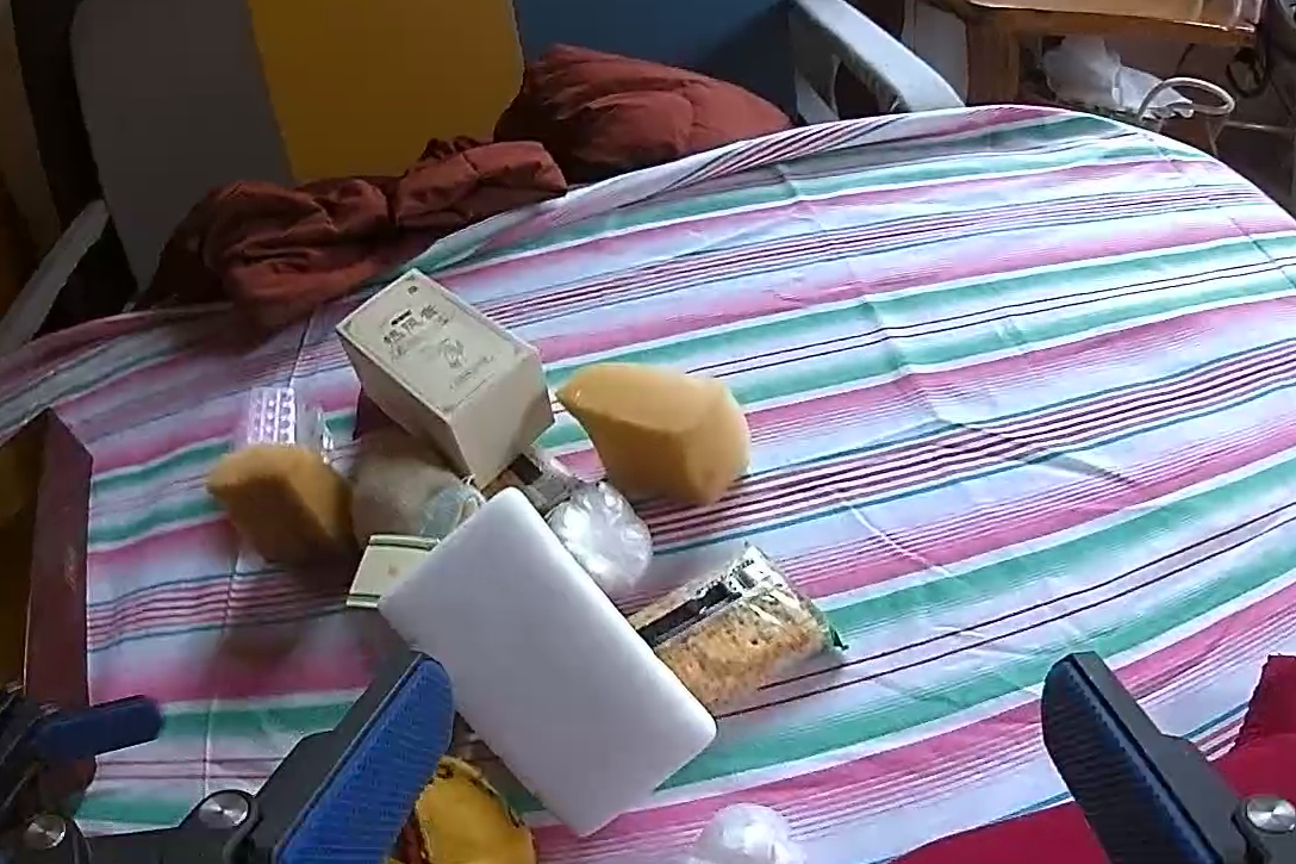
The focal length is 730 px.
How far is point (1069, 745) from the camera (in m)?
0.097
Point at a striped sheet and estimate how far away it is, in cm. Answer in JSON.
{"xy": [999, 348], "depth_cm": 38.2}
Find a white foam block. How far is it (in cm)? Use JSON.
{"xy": [548, 658], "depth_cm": 20.1}
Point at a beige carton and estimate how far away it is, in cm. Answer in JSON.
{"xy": [438, 371], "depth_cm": 29.1}
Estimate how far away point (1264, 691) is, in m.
0.220
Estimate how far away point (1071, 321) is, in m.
0.395
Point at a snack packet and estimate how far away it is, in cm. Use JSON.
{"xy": [739, 632], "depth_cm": 26.2}
